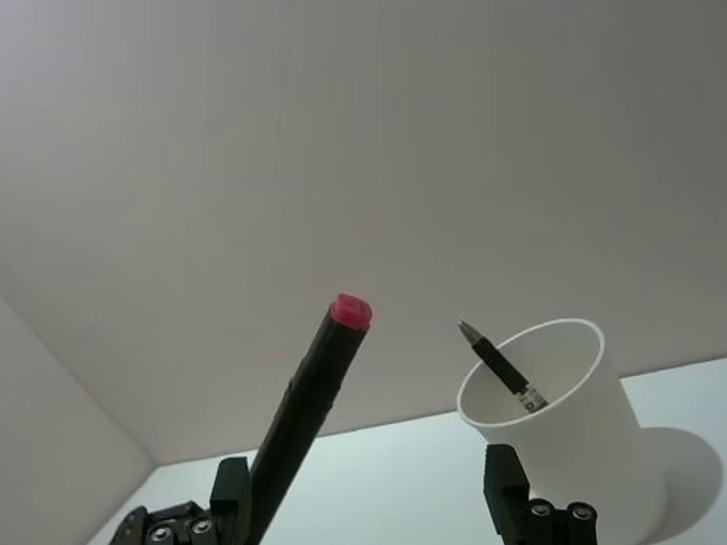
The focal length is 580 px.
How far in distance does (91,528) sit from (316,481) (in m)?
0.41

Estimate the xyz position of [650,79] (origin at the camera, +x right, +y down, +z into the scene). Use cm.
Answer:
(16.5, -11.1, 33.6)

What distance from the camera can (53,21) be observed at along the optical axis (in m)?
0.51

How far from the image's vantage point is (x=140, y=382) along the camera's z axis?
2.734ft

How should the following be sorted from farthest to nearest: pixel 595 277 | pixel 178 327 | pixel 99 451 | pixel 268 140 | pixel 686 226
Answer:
pixel 99 451
pixel 178 327
pixel 268 140
pixel 595 277
pixel 686 226

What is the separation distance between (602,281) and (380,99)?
0.21 m

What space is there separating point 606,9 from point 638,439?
23.8 cm

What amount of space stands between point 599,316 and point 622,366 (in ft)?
0.16

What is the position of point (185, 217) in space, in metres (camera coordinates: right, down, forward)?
(-0.181, -0.055, 0.583)

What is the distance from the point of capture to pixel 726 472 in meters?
0.33

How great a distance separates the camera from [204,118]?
0.50m

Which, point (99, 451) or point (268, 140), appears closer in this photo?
point (268, 140)

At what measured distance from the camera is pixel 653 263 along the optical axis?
0.39 m

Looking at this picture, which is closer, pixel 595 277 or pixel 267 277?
pixel 595 277

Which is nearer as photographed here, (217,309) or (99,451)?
(217,309)

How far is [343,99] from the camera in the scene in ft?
1.42

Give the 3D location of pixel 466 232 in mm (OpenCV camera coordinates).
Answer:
(80, -30, 447)

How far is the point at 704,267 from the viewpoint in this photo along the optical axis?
37.9 cm

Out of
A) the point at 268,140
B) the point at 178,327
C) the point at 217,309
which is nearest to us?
the point at 268,140

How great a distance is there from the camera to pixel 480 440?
49.4 centimetres

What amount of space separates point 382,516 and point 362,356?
0.16m

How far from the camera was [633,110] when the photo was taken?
0.35 meters

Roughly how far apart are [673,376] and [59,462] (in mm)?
778
